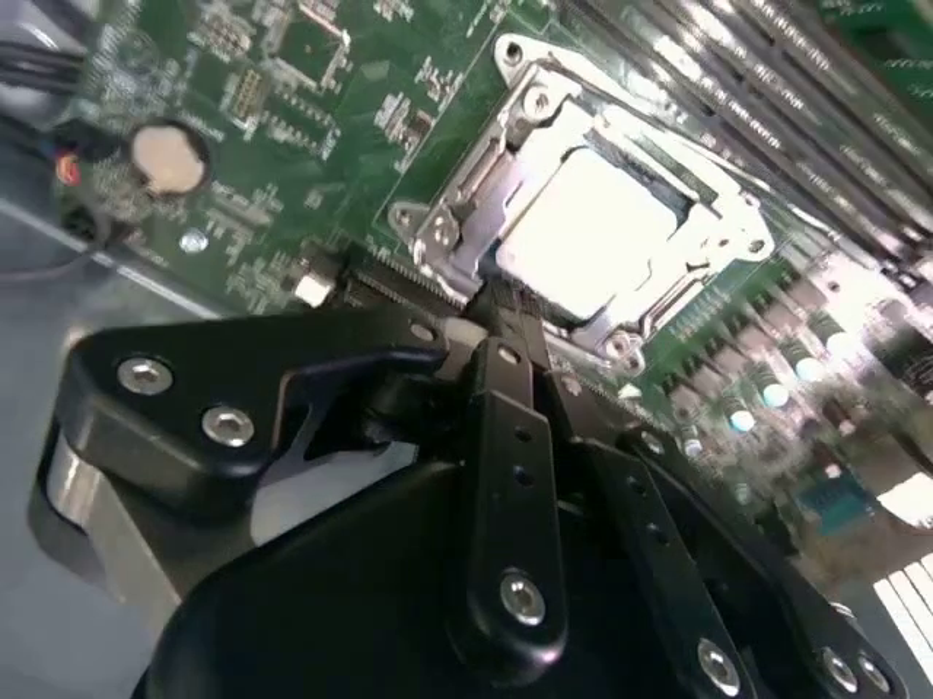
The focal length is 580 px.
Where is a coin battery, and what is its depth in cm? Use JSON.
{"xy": [164, 158], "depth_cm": 16.6}
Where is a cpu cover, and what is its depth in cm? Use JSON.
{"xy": [700, 211], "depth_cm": 16.6}
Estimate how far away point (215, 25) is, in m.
0.151
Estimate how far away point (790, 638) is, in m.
0.080
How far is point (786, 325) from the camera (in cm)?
19.1
